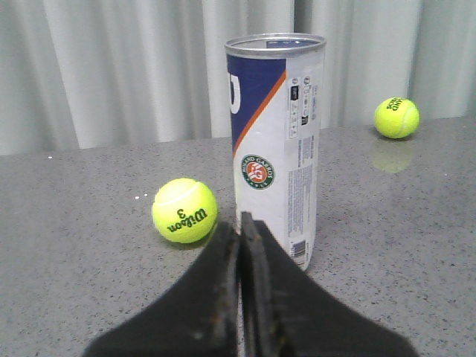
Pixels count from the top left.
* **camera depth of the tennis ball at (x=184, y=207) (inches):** 14.1
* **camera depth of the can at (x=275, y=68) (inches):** 9.5
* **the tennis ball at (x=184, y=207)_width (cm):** 6.4
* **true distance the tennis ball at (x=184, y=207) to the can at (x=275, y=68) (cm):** 17.5
